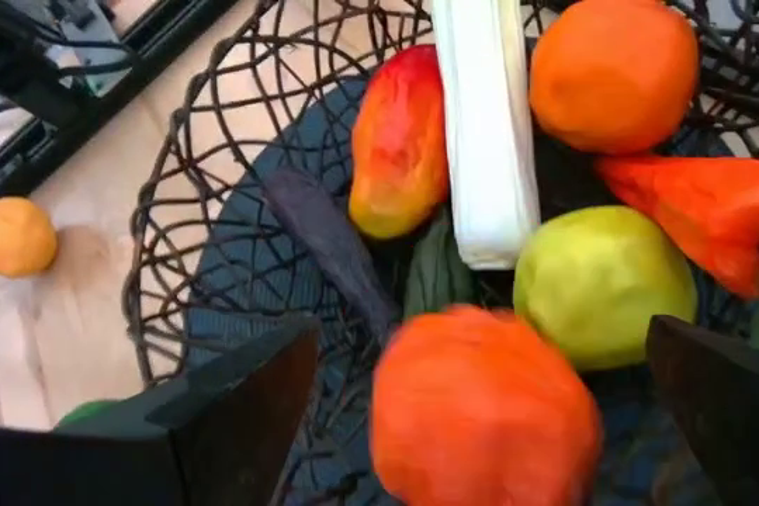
Work out how far the gripper fingertips are from the lemon at 602,287. I need it in m. Number only.
0.078
Would lining up on the carrot at 717,204 mean heading right? Yes or no?
Yes
For the fingers to point straight at the tomato at 487,408, how much horizontal and vertical travel is needed, in m? Number only. Positive means right and down.
0.004, 0.035
